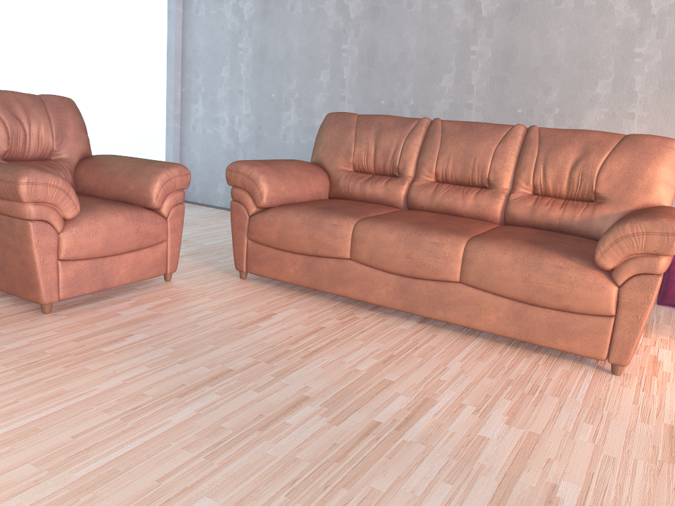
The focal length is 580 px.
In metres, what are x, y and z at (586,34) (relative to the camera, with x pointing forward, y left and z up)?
(3.74, -1.60, 1.40)

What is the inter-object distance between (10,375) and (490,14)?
3.62 metres

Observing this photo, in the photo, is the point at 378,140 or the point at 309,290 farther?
the point at 378,140

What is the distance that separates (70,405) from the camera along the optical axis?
178cm

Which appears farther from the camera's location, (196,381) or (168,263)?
(168,263)

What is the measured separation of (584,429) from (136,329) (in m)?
1.73

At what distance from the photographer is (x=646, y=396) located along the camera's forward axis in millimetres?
2170

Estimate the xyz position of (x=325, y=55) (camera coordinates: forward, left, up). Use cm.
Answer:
(471, 9, 159)

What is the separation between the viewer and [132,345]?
7.40ft

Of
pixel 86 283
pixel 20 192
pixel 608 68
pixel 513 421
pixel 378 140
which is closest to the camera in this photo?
pixel 513 421

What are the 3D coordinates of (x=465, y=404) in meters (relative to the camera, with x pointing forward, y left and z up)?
(2.00, -0.44, -0.52)

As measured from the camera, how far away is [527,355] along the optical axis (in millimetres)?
2483

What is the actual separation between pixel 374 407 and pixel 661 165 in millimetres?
1907

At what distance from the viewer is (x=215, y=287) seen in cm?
308

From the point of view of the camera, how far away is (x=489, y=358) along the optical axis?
2.42 meters

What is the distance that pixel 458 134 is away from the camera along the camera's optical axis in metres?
3.28

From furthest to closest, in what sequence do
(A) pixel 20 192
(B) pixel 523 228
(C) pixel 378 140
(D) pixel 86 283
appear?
(C) pixel 378 140 > (B) pixel 523 228 > (D) pixel 86 283 > (A) pixel 20 192

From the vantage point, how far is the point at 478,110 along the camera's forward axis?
13.7 feet

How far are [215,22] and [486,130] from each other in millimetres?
3089

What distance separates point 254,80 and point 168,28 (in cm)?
105

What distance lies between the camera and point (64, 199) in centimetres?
245

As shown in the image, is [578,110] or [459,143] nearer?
[459,143]

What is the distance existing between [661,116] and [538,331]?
2.01m
